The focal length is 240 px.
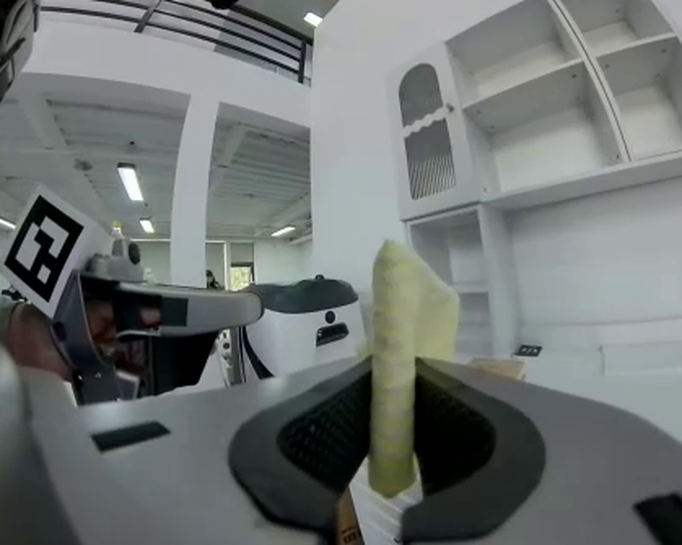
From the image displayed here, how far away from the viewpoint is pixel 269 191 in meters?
3.904

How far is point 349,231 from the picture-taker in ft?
5.013

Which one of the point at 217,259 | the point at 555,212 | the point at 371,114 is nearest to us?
the point at 555,212

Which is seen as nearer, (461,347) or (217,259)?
(461,347)

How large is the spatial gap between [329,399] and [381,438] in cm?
3.5

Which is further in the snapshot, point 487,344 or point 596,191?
point 487,344

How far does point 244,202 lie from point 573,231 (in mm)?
4695

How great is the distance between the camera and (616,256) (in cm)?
45.9

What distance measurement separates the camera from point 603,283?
50.1cm

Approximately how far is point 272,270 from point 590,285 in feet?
20.793

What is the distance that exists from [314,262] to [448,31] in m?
1.722

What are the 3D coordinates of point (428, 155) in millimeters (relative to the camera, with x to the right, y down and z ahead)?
(281, -388, 711)

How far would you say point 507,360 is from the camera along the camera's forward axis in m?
0.566

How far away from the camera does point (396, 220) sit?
1197mm

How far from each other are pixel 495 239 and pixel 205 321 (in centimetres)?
74.4

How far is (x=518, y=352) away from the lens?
676mm

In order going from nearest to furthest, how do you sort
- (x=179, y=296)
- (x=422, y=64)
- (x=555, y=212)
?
(x=179, y=296), (x=555, y=212), (x=422, y=64)

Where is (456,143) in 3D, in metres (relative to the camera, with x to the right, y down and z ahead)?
(0.341, -0.392, 0.621)

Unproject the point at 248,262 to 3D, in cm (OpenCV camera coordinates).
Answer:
(-238.9, -22.0, 633.2)

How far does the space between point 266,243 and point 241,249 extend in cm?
63.9

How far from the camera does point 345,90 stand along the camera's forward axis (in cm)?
149.9

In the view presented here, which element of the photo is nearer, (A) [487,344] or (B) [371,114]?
(A) [487,344]

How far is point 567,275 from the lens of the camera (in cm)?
59.4
